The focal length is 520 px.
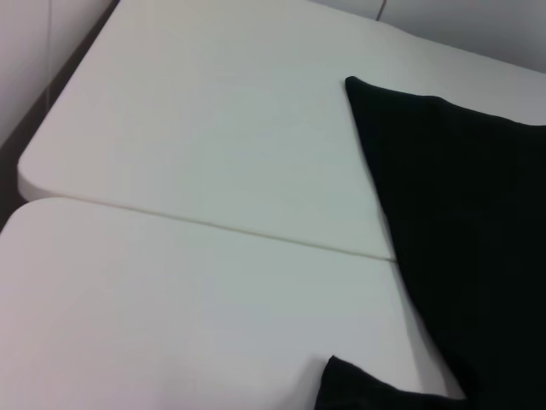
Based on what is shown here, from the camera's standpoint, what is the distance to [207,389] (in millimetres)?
256

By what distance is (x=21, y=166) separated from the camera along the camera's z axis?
0.341 meters

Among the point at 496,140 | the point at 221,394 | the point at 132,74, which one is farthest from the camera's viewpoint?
the point at 496,140

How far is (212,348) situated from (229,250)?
7.8 cm

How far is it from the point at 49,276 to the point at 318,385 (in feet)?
0.510

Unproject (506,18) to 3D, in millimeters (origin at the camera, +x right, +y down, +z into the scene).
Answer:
(388, -307, 851)

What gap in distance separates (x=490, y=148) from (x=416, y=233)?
219 mm

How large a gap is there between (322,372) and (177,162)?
0.633ft

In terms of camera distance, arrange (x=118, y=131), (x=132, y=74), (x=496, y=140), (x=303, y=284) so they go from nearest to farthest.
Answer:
(x=303, y=284)
(x=118, y=131)
(x=132, y=74)
(x=496, y=140)

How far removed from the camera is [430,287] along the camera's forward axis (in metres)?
0.360

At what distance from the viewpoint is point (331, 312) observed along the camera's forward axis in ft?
1.047

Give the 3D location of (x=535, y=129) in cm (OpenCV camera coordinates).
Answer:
(32.4, -9.5, 63.5)

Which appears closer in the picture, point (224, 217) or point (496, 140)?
point (224, 217)

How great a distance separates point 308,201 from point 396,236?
0.072 m

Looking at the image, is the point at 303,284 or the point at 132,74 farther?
the point at 132,74

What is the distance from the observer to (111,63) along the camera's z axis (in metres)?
0.484

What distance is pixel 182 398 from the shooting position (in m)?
0.249

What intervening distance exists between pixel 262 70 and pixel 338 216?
23.9 cm

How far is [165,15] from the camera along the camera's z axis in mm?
608

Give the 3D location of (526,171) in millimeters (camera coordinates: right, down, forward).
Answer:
(269, -38, 545)

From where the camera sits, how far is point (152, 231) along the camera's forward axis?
1.084ft

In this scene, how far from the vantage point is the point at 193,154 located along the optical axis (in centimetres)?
40.9
